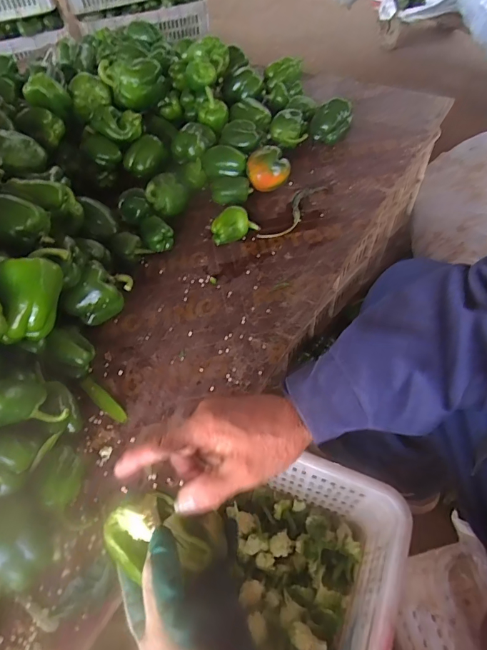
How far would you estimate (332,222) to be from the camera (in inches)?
26.77

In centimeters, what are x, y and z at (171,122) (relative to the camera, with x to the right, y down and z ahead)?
(-15.5, -43.7, 86.9)

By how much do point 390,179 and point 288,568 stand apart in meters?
0.708

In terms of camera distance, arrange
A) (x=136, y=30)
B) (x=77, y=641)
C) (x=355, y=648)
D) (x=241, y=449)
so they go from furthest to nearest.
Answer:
1. (x=136, y=30)
2. (x=355, y=648)
3. (x=77, y=641)
4. (x=241, y=449)

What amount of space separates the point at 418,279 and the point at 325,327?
607 millimetres

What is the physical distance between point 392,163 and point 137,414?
0.648 meters

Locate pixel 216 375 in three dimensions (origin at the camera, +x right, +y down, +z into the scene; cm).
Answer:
(-3.5, 6.7, 53.3)

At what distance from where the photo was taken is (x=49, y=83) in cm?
75.5

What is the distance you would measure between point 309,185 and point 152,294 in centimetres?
35.5

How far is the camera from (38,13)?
159.9 centimetres

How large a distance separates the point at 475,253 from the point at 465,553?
61.9cm

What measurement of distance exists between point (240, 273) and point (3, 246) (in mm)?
324

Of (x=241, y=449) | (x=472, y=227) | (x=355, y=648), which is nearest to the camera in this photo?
(x=241, y=449)

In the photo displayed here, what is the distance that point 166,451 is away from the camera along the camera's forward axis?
0.325m

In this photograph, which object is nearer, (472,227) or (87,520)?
(87,520)

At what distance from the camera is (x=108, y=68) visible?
0.796 m

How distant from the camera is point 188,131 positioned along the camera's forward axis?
78.7 cm

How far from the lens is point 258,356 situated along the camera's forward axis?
543 millimetres

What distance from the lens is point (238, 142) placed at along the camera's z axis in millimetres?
766

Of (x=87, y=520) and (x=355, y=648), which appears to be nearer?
(x=87, y=520)

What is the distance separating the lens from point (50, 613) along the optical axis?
397 millimetres

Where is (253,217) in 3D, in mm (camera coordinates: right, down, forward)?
(17, -184, 691)
